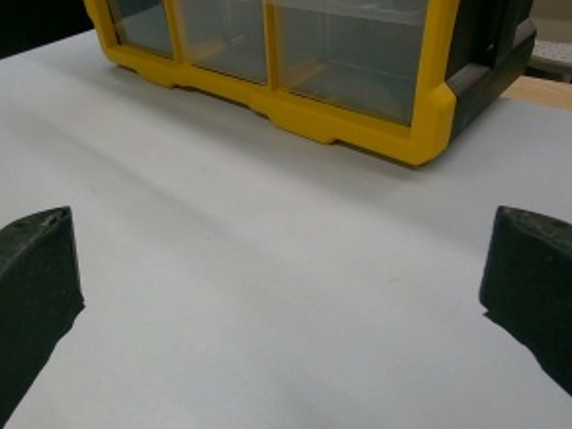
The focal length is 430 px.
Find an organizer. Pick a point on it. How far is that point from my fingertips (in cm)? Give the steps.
Where the fingertips would meet: pixel (273, 218), depth ≈ 11.2 cm
Organizer: pixel (367, 49), depth ≈ 26.0 cm
Ahead = object depth - fingertip depth = 26.0 - 11.2 = 14.8 cm
Right of the fingertips ≈ 6.9 cm
Down from the fingertips ≈ -9.4 cm
Straight-line distance = sqrt(ahead^2 + right^2 + down^2) = sqrt(14.8^2 + 6.9^2 + (-9.4)^2) = 18.8 cm
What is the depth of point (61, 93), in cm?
45.1
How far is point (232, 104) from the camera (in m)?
0.38
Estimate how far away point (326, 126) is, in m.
0.29
